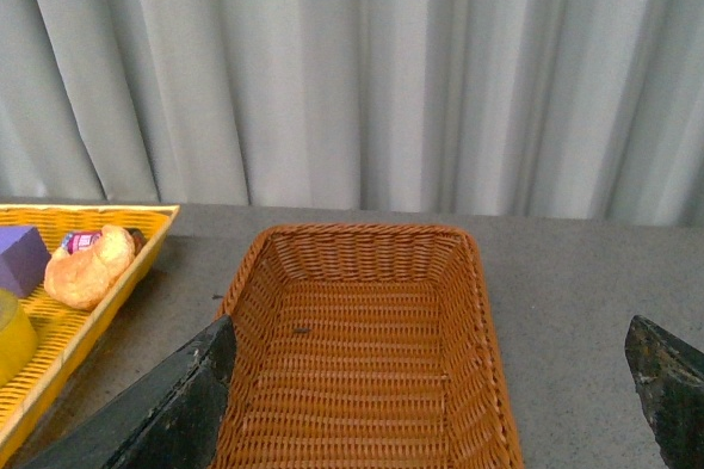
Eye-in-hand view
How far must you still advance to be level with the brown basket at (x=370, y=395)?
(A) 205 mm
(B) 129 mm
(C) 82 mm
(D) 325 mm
A
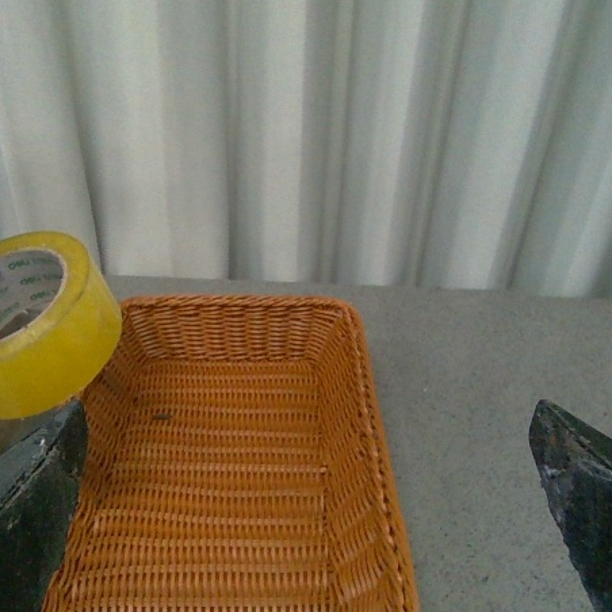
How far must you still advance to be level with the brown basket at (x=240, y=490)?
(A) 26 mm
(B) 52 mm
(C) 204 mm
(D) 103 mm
C
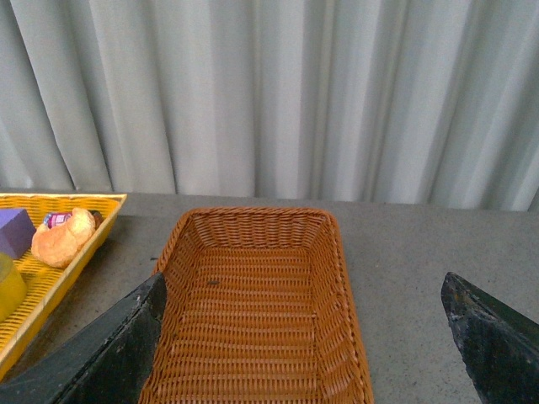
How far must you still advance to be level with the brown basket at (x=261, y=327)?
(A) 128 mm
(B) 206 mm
B
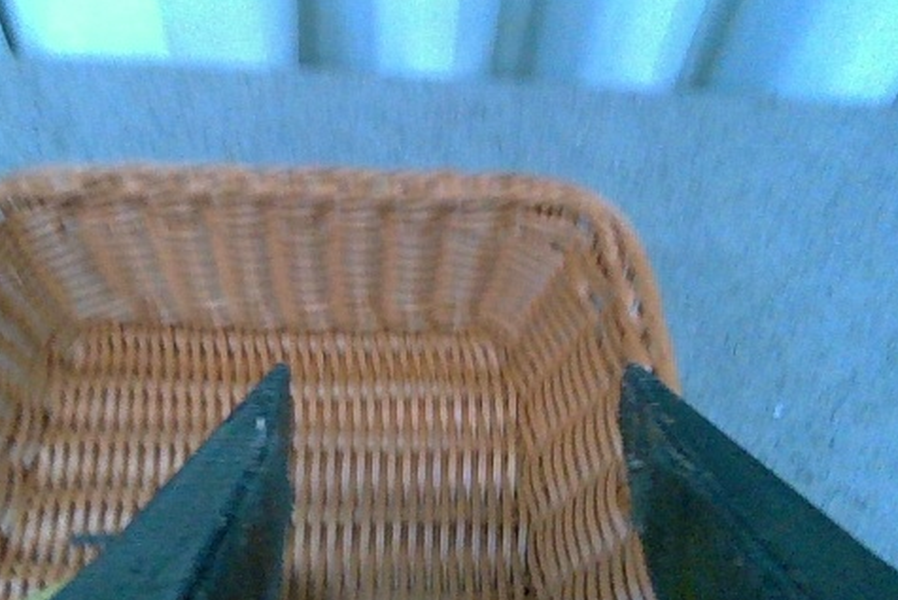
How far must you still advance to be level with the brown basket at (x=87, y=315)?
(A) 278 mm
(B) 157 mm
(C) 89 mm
B
